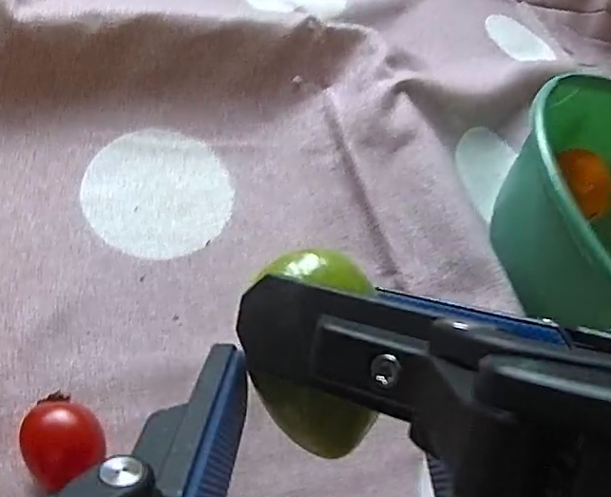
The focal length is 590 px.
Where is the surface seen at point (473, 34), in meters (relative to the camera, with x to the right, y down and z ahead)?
(0.128, -0.164, 0.414)

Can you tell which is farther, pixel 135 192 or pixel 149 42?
pixel 149 42

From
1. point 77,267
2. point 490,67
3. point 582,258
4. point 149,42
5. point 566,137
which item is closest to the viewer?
point 582,258

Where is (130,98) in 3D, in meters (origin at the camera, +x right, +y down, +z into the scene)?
(-0.084, -0.071, 0.264)

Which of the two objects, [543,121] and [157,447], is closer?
[157,447]

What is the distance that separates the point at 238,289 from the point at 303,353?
131 millimetres

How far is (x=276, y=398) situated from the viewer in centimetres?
11.5

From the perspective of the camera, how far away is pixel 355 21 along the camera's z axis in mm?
358

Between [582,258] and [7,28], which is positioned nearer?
[582,258]

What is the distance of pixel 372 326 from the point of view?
0.094 m

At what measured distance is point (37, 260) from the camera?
0.690 ft

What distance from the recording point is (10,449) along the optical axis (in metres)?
0.167

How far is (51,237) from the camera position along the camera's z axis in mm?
218

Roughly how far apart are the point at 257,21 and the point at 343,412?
0.234 meters

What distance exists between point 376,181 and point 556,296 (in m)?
0.096

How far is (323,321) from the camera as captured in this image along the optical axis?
0.096 metres

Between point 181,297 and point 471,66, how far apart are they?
267mm

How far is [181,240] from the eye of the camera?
0.777 ft

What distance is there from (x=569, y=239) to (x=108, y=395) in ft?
0.567

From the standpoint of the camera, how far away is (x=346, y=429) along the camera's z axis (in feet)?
0.379

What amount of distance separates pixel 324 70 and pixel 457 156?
0.281 feet

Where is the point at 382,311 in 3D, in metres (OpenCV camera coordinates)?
(0.012, 0.010, 0.093)

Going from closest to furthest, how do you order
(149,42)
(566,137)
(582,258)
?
1. (582,258)
2. (149,42)
3. (566,137)
